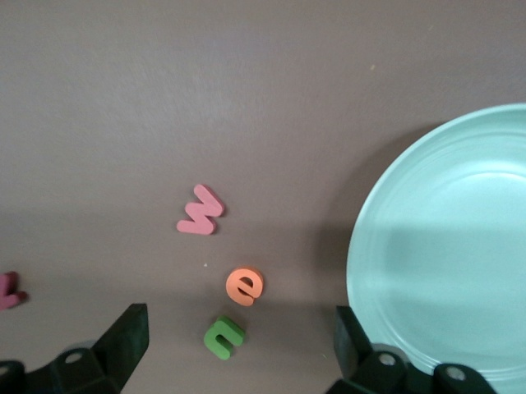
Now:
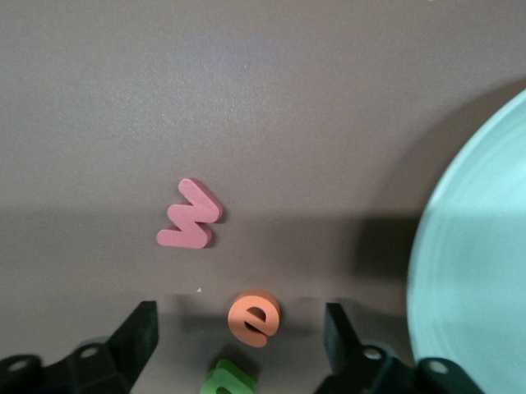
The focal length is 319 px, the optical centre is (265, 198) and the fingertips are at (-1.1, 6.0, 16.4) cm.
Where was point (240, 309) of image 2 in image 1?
[235, 278]
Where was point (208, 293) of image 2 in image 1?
[212, 267]
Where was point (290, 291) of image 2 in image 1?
[271, 267]
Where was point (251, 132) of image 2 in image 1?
[246, 152]
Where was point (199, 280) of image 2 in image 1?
[205, 257]
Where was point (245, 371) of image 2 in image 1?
[237, 322]
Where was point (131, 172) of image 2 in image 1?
[158, 178]
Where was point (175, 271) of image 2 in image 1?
[188, 251]
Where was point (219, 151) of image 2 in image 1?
[223, 165]
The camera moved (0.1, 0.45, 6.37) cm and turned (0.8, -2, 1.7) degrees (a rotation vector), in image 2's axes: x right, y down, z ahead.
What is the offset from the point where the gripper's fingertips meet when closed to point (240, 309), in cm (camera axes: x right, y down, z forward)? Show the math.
Same point in image 1: (235, 278)
Lens distortion: small
With the camera's turn undone = (235, 278) rotated by (-0.8, 2, -1.7) degrees = (249, 283)
Parallax in y = 283 - 309 = -26 px
Pixels from centre = 283 - 198 = 85 px
Depth = (focal length × move down - pixels from centre × move ahead) / parallax = (319 × 0.45 - 85 × 6.37) / (-26) = (143.55 - 541.45) / (-26) = -397.9 / (-26) = 15.3 cm
Right of the camera = (x - centre x) × depth / focal length = (240 - 265) × 15.3 / 319 = -1.2 cm
Down from the camera = (y - centre y) × depth / focal length = (309 - 198) × 15.3 / 319 = 5.3 cm
Offset = (right, down, depth) - fingertips = (-1.2, 5.3, 15.3) - (-1.1, 6.0, 16.4) = (-0.1, -0.7, -1.1) cm
Is that point where the fingertips would close? yes
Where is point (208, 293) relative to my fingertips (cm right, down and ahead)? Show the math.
Same point in image 1: (212, 267)
Lens distortion: small
With the camera's turn undone = (212, 267) rotated by (-0.8, 2, -1.7) degrees = (225, 273)
Parallax in y = 273 - 293 = -20 px
Pixels from centre = 273 - 198 = 75 px
Depth = (focal length × move down - pixels from centre × move ahead) / parallax = (319 × 0.45 - 75 × 6.37) / (-20) = (143.55 - 477.75) / (-20) = -334.2 / (-20) = 16.7 cm
Right of the camera = (x - centre x) × depth / focal length = (208 - 265) × 16.7 / 319 = -3.0 cm
Down from the camera = (y - centre y) × depth / focal length = (293 - 198) × 16.7 / 319 = 5.0 cm
Offset = (right, down, depth) - fingertips = (-3.0, 5.0, 16.7) - (-1.1, 6.0, 16.4) = (-1.9, -1.0, 0.3) cm
Is that point where the fingertips would close? yes
